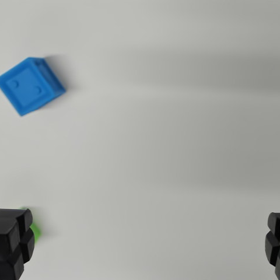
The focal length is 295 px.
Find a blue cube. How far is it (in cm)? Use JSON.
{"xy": [29, 85], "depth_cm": 36.7}
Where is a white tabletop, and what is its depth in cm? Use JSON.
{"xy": [186, 146], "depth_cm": 43.7}
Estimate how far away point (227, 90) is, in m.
0.421
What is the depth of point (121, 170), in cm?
44.3
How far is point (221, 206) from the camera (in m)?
0.460
